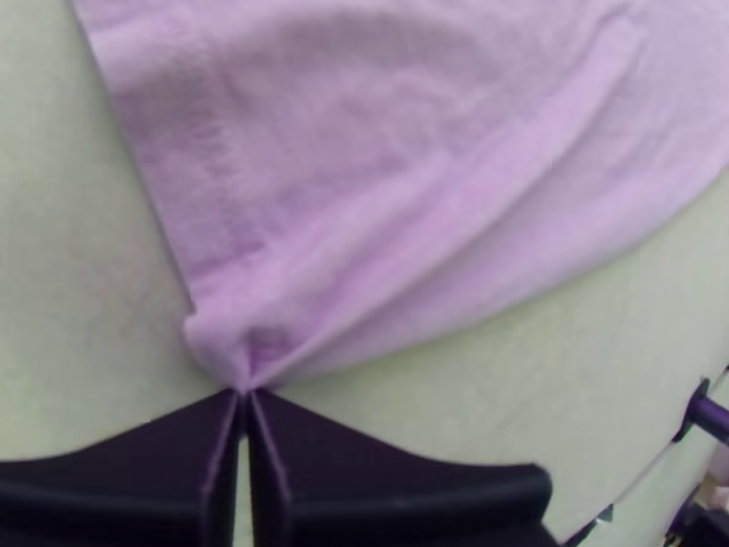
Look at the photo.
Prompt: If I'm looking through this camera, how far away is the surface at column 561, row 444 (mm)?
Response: 210 millimeters

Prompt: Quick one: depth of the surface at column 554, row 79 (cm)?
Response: 15.0 centimeters

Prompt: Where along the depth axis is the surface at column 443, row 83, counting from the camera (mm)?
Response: 129 millimeters

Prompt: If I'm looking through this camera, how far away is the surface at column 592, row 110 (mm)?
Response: 157 millimeters

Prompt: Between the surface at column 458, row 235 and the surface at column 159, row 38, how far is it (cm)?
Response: 10.3 centimeters

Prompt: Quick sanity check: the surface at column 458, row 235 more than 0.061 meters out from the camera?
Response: yep

